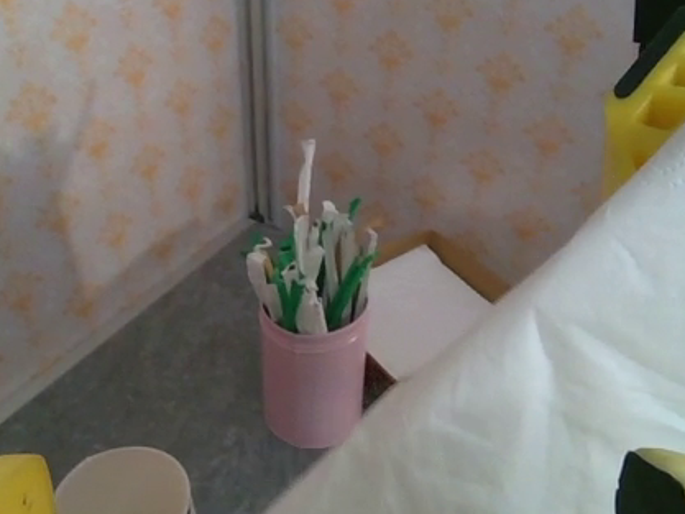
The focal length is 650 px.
Need to know if the spot at x=201, y=56 is further from the camera than the napkin at pixel x=542, y=411.
[A] Yes
[B] No
A

Need to know if the spot at x=672, y=437 is further from the camera than the spot at x=493, y=197.
[A] No
[B] Yes
A

Need to know if the spot at x=40, y=43 is further from the camera than the spot at x=109, y=357.
[A] No
[B] Yes
A

How far does the spot at x=0, y=413 lie from the point of view of this shot?
[A] 1.226 metres
[B] 0.683 metres
B

what is distance of the spot at x=232, y=426 to the camera
[A] 0.679 metres
[B] 1.254 metres
[C] 2.313 metres
[D] 0.368 metres
A

The spot at x=493, y=197 is how far from the napkin at pixel x=542, y=411?
[A] 0.752 metres
[B] 0.381 metres
[C] 1.484 metres
[D] 2.929 metres
A

